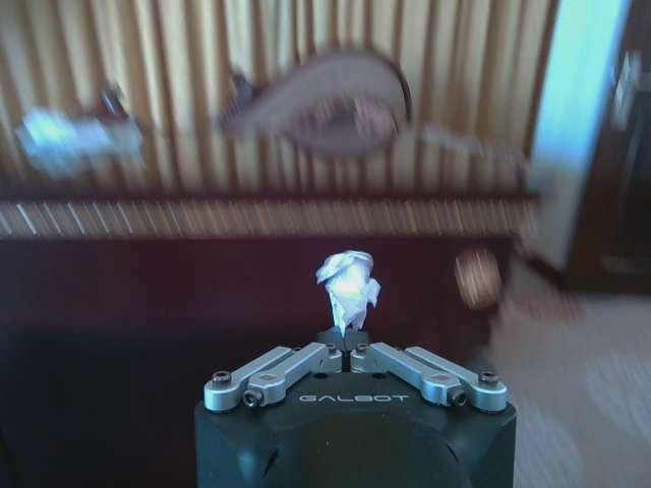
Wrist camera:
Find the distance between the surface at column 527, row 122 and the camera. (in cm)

246.5 centimeters.

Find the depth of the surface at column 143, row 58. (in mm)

2241 millimeters.

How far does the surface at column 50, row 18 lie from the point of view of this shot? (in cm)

214.6 centimeters.

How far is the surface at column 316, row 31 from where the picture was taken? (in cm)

226.2 centimeters.

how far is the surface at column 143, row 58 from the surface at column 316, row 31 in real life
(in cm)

99.6 centimeters.

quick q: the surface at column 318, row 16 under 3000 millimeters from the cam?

Yep.

